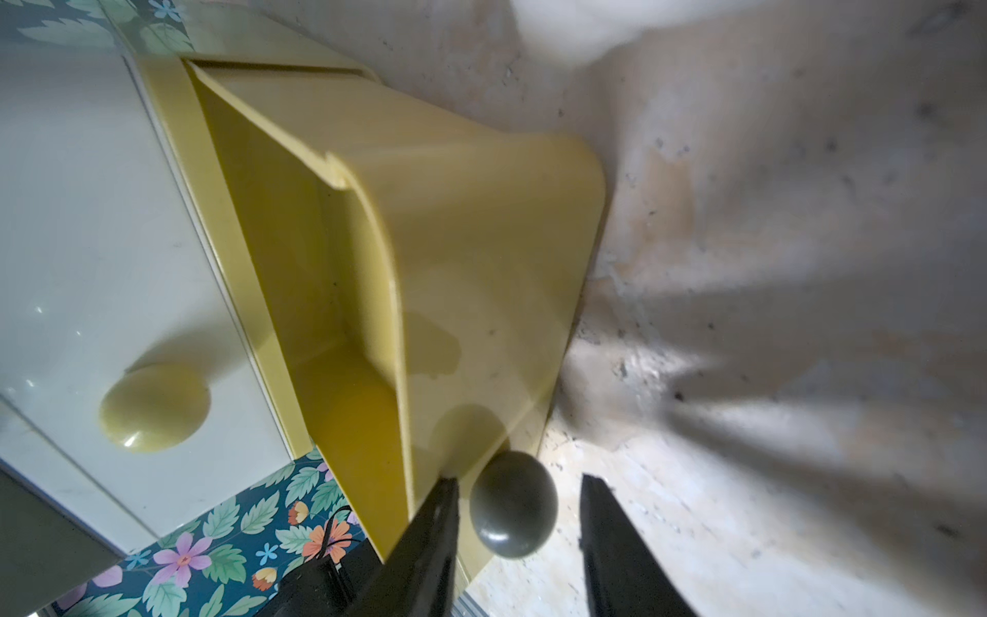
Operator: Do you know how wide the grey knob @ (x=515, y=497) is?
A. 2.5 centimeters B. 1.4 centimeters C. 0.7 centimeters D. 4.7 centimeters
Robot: A.
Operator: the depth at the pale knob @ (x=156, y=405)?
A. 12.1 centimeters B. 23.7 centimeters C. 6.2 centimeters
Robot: A.
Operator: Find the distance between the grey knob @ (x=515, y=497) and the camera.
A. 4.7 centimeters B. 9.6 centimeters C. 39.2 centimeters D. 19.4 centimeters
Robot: B.
